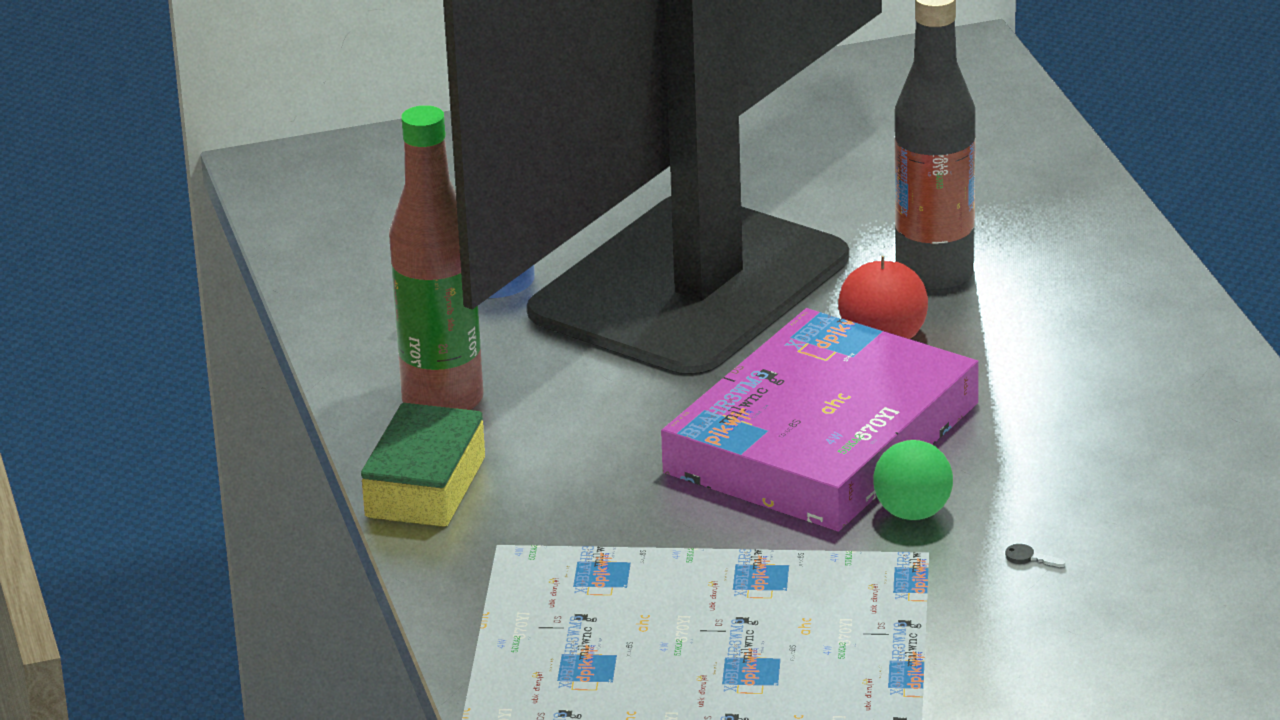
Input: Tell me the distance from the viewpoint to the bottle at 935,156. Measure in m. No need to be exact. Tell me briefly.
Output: Around 3.1 m.
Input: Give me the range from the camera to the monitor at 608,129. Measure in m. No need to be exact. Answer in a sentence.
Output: I'd say 3.0 m.
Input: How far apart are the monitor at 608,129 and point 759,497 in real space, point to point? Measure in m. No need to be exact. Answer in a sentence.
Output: It's about 0.3 m.
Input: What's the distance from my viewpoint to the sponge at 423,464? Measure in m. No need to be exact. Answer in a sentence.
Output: The sponge at 423,464 sits about 2.9 m away.
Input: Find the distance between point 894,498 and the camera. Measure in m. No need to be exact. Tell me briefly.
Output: Approximately 2.8 m.
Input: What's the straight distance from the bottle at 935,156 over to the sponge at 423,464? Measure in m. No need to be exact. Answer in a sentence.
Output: That's roughly 0.5 m.
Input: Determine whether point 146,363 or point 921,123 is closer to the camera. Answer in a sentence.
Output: Point 921,123 is in front.
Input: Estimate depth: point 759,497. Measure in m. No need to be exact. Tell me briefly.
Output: 2.9 m, roughly.
